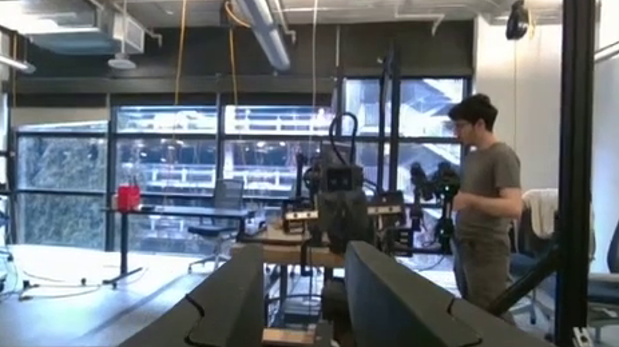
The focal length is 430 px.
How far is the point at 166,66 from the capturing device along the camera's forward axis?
5.158m

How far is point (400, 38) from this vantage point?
5.119m

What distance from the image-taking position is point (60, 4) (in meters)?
4.056

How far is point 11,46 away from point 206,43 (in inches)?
95.59

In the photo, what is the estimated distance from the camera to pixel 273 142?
16.401 ft

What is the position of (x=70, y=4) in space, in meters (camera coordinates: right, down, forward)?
(-2.338, -1.655, 4.064)

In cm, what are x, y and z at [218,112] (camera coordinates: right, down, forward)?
(-108.0, -71.6, 507.0)

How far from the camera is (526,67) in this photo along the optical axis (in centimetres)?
460.4

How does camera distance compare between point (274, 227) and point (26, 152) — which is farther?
point (26, 152)

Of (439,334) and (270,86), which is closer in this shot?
(439,334)

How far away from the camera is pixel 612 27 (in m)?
4.102

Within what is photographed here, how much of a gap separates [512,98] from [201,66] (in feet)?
11.325

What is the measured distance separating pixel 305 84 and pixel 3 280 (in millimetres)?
3760

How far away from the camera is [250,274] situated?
8.2 centimetres

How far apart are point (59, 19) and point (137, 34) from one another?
3.076 feet

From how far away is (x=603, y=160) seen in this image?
163.19 inches

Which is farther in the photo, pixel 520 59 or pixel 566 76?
pixel 520 59

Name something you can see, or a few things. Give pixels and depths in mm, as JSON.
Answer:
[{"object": "person", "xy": [488, 210], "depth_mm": 2071}]
